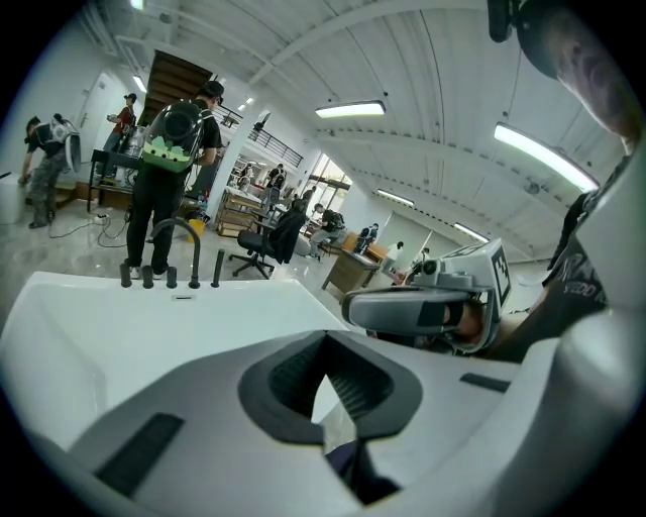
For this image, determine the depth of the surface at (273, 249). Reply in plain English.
The surface at (273, 249) sits 66.2 in from the camera.

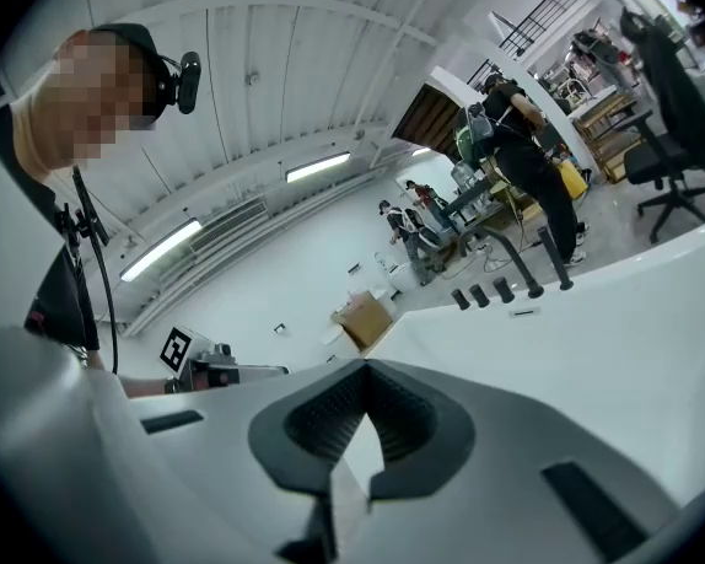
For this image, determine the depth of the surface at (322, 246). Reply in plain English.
The surface at (322, 246) sits 136.0 in from the camera.

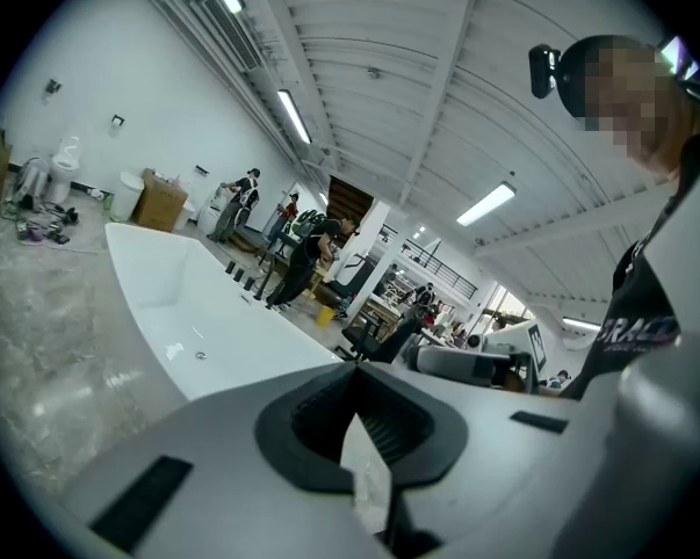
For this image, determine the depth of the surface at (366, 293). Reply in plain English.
The surface at (366, 293) sits 132.6 in from the camera.

